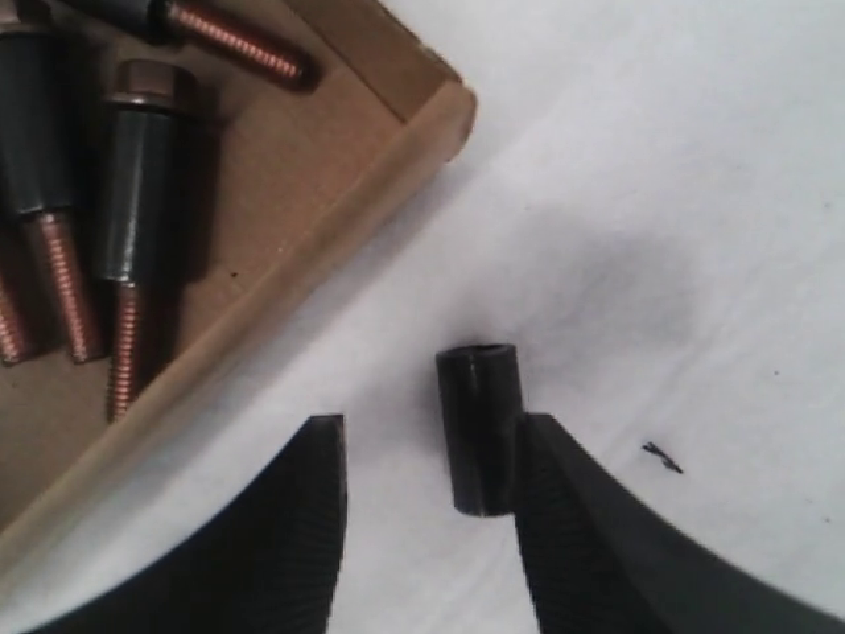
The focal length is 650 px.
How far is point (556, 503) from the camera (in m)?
0.090
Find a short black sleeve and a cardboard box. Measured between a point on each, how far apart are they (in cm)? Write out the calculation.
Short black sleeve: at (478, 425), depth: about 13.7 cm
Cardboard box: at (332, 225), depth: about 9.9 cm
Gap across the image: about 4.6 cm
Depth gap = 13.7 - 9.9 = 3.8 cm
Straight-line distance = sqrt(gap across the image^2 + depth gap^2) = sqrt(4.6^2 + 3.8^2) = 6.0 cm
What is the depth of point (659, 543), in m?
0.075
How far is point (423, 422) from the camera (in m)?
0.149
